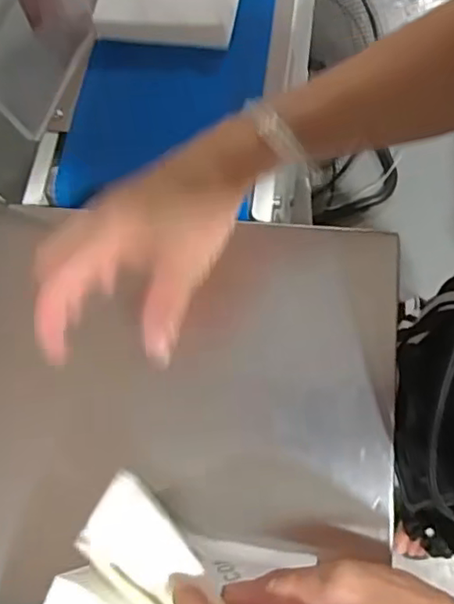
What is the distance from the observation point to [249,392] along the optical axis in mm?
444

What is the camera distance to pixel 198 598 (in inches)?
11.33

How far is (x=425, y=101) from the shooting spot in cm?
34.6

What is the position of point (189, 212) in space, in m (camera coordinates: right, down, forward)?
(-0.020, -0.051, 0.334)

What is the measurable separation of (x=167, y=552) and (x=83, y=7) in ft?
1.378

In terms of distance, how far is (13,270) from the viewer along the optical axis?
27.30 inches

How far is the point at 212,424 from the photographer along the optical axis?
0.443 meters

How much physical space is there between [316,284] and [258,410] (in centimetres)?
9.5

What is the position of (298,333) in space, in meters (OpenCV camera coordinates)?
(0.052, 0.019, 0.439)

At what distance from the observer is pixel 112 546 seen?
1.027ft

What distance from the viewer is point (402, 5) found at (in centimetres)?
137.8

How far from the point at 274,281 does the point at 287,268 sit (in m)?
0.013

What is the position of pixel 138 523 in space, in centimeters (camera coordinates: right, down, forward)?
(-3.9, 9.9, 31.5)

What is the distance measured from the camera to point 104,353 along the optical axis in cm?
43.7

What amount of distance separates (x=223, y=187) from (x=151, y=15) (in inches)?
9.66

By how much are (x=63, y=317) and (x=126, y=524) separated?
0.367 feet

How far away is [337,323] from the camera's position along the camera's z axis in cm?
43.2

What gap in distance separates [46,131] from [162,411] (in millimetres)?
246
